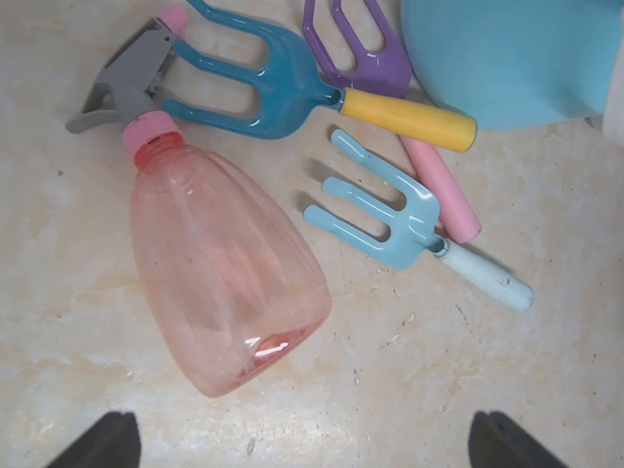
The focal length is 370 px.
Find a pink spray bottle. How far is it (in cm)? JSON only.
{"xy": [226, 264], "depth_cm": 16.8}
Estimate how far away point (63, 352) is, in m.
0.208
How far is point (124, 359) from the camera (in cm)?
21.9
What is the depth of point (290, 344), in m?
0.174
